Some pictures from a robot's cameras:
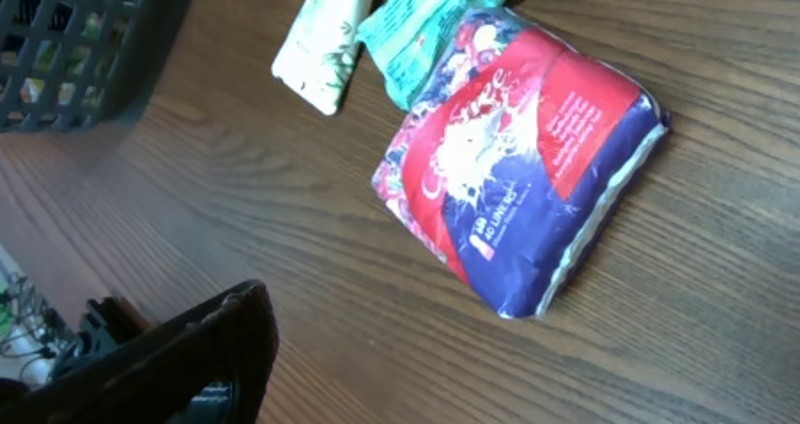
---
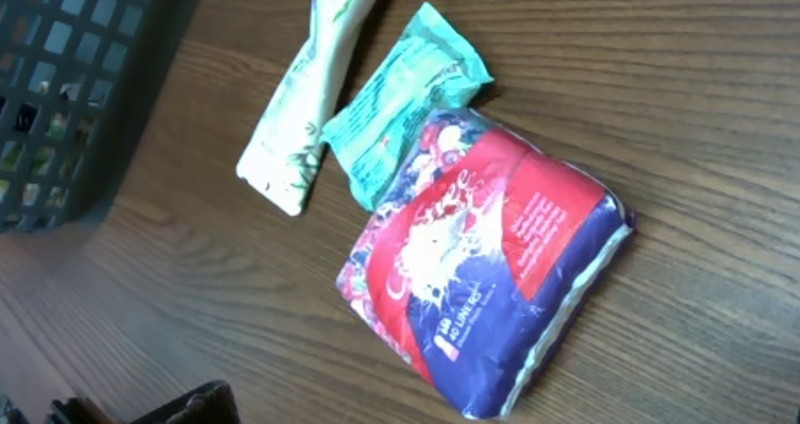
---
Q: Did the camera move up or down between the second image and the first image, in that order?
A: Down.
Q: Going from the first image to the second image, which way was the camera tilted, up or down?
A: Up.
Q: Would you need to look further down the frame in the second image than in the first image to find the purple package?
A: Yes.
